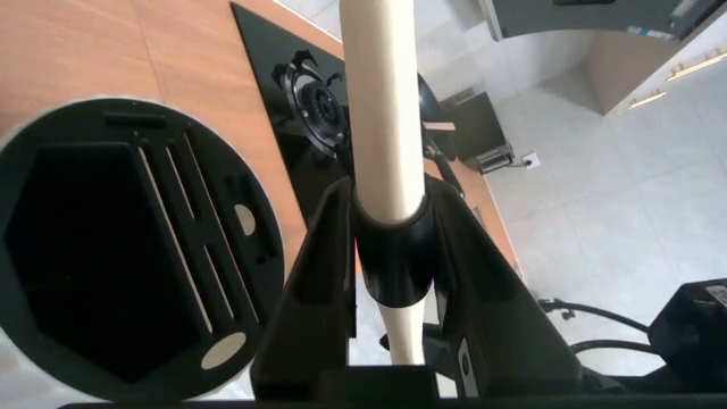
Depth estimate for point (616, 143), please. Roughly 2046 mm
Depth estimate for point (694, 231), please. Roughly 1929 mm
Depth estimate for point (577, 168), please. Roughly 2145 mm
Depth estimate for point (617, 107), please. Roughly 1792 mm
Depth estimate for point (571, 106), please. Roughly 2120 mm
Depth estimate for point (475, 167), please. Roughly 2105 mm
